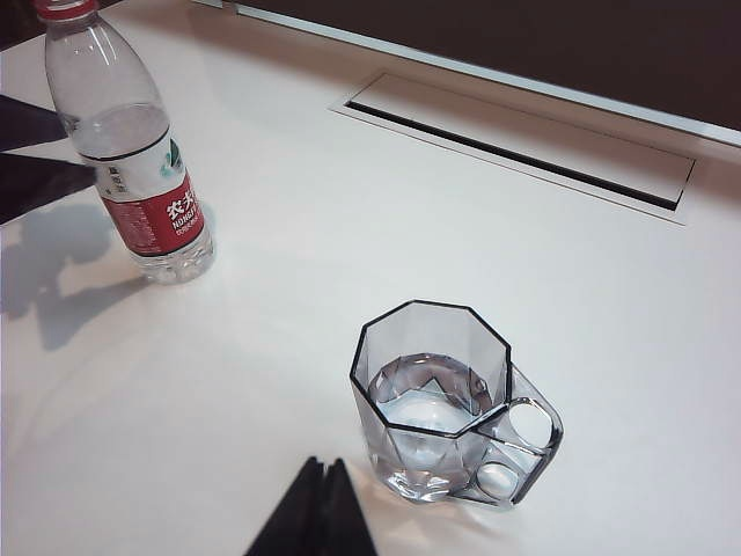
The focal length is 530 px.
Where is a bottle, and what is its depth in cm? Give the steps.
Pixel: (127, 152)
Edge pixels: (79, 155), (167, 116)
Size in pixels = √((167 − 79)² + (155 − 116)²) = 96 px
Actual size ≈ 6.1 cm
Depth = focal length × actual size / size in pixels = 530 × 6.1 / 96 = 33.7 cm
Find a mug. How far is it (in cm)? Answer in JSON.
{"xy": [433, 389], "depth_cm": 33.7}
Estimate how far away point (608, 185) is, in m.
0.516
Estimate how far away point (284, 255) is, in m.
0.462
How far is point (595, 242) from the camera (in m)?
0.463
